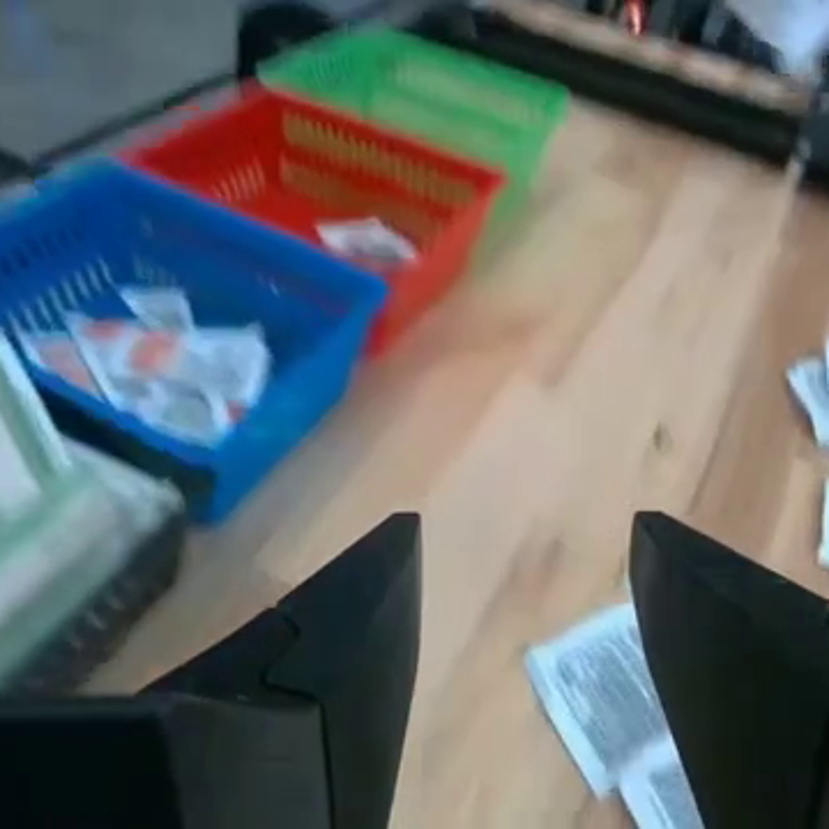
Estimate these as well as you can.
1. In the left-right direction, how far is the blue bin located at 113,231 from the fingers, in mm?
left by 169 millimetres
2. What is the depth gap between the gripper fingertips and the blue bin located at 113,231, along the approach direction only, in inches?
9.7 inches
